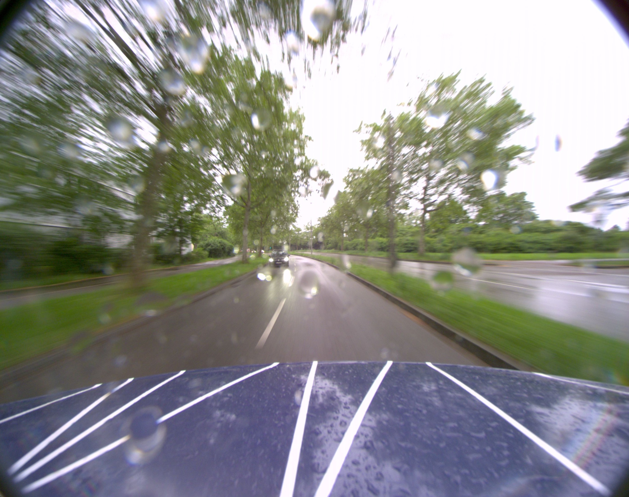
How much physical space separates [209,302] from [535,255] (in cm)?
3155

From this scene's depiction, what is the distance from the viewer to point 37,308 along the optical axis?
18.8 feet

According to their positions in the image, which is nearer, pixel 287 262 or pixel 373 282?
pixel 373 282

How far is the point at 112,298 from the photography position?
6.51 m

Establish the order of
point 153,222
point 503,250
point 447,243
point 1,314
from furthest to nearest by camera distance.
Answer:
1. point 447,243
2. point 503,250
3. point 153,222
4. point 1,314

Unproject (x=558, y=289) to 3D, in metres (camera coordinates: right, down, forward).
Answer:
(8.28, 1.32, 7.55)

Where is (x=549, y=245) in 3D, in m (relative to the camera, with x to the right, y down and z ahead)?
(28.87, -0.67, 27.28)

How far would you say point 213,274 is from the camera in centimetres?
1384

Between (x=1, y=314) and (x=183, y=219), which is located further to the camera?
(x=183, y=219)

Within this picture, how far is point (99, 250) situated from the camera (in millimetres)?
13416

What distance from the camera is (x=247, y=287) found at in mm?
10446

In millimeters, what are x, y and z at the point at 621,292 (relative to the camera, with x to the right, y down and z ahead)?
(9644, 1314, 6959)

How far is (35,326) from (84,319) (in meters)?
0.70

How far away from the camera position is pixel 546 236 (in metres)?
28.3

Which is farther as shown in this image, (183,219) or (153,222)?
(183,219)

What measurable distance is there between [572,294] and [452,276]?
189 inches

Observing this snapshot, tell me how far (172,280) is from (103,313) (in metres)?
6.46

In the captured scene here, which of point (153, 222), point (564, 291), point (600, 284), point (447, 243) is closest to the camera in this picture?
point (564, 291)

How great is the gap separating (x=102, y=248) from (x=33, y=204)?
11.4 feet

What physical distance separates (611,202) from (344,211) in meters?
26.9

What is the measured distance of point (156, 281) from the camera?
309 inches

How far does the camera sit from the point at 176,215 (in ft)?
71.7

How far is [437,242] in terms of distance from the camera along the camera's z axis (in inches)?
1549
